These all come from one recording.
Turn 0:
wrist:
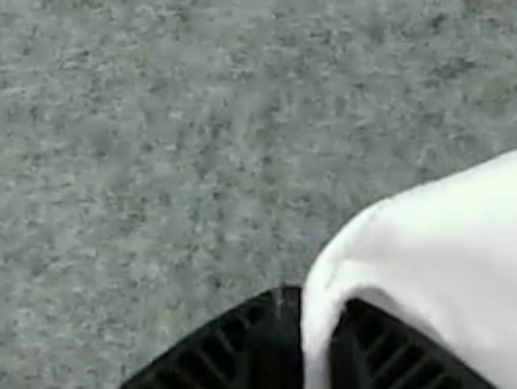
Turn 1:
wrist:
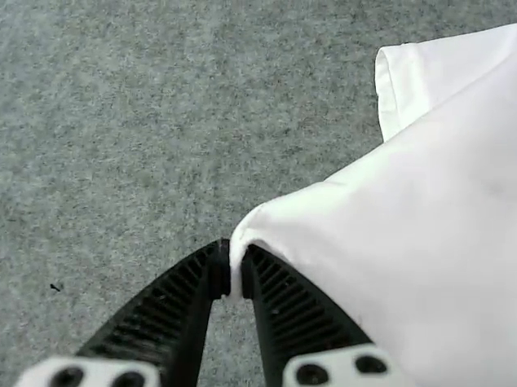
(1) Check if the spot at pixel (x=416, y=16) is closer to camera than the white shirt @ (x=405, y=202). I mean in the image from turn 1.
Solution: No
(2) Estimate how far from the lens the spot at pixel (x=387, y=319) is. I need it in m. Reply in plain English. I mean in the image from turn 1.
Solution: It's roughly 0.154 metres from the lens.
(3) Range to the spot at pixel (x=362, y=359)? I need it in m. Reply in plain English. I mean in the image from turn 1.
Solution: It's 0.078 metres away.
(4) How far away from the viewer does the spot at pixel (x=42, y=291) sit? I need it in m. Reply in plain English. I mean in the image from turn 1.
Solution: 0.226 metres from the camera.
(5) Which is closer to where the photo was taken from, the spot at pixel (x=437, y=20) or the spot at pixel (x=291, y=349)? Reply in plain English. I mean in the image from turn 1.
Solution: the spot at pixel (x=291, y=349)
